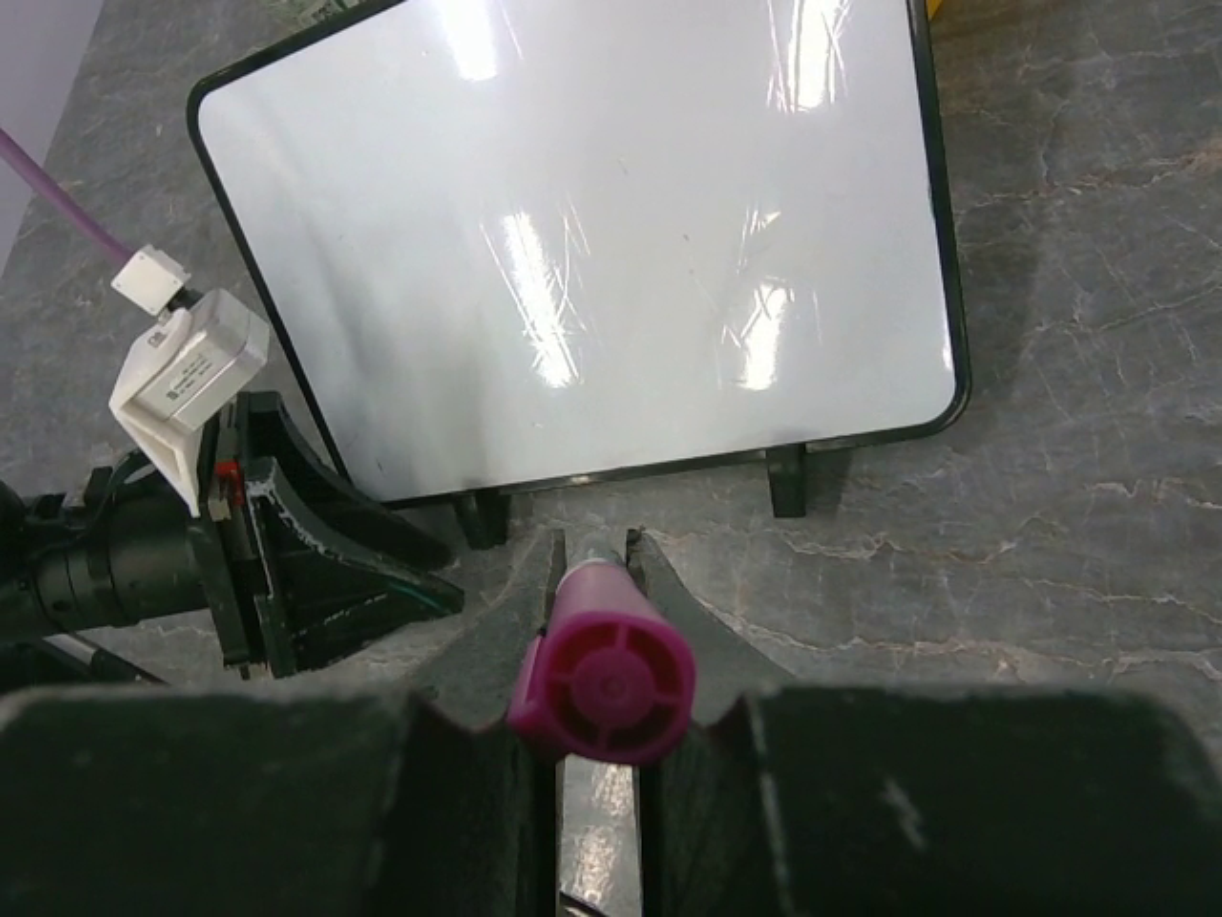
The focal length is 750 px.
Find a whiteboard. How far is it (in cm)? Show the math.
Position in the image: (562, 239)
Edges: (254, 271), (934, 184)
Apparent size = sqrt((934 - 254)**2 + (271 - 184)**2) = 686 px
Physical size ~ 29.0 cm
Depth = focal length * physical size / apparent size = 750 * 29.0 / 686 = 31.7 cm
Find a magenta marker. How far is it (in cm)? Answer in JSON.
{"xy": [604, 692], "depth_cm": 7.0}
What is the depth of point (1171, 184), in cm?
29.2
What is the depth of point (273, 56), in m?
0.30
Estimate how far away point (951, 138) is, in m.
0.33
